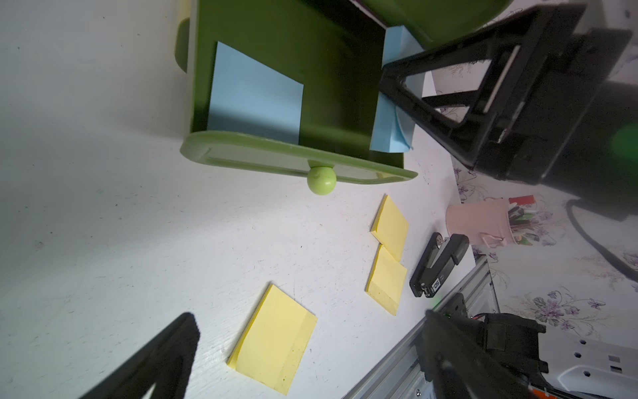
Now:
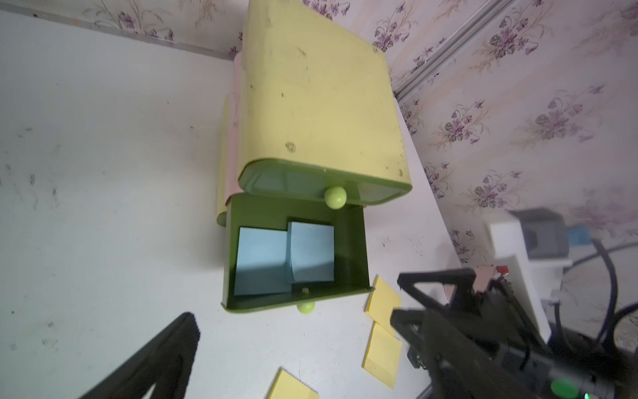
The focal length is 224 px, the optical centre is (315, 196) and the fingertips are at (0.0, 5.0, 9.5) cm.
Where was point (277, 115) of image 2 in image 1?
out of view
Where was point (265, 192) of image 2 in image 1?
out of view
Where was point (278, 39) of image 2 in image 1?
out of view
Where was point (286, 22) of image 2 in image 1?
out of view
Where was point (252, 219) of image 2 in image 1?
[232, 39]
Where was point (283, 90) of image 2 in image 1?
out of view
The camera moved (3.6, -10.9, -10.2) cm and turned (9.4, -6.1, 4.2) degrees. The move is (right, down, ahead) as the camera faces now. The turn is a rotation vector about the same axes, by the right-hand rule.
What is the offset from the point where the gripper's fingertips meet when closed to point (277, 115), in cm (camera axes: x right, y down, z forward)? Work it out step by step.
Same point in image 1: out of view, so can't triangulate
Depth ≈ 19.2 cm
Right of the camera ≈ -3.3 cm
Down from the camera ≈ -6.6 cm
From the fingertips = (right, down, depth) - fingertips = (-3.3, -6.6, 19.2) - (0.0, 5.0, 9.5) = (-3.3, -11.6, 9.7) cm
Between the fingers? no
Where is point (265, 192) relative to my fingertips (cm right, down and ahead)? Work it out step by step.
Same point in image 1: out of view, so can't triangulate
Depth ≈ 22.9 cm
Right of the camera = (x - centre x) · depth / focal length = (265 - 315) · 22.9 / 224 = -5.1 cm
Down from the camera = (y - centre y) · depth / focal length = (192 - 196) · 22.9 / 224 = -0.4 cm
From the fingertips = (right, down, depth) - fingertips = (-5.1, -0.4, 22.9) - (0.0, 5.0, 9.5) = (-5.1, -5.4, 13.4) cm
Between the fingers? no
